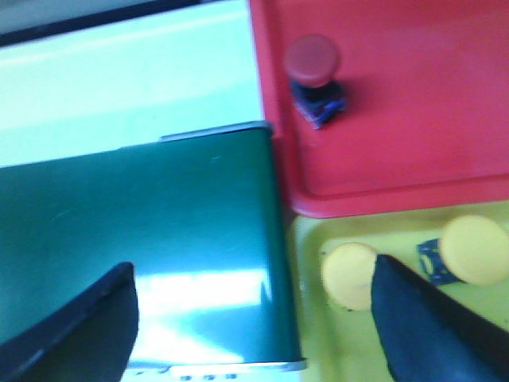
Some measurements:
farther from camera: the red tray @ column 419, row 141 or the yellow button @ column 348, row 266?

the red tray

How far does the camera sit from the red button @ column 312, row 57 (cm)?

about 26.6 centimeters

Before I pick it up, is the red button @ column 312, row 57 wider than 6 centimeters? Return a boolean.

false

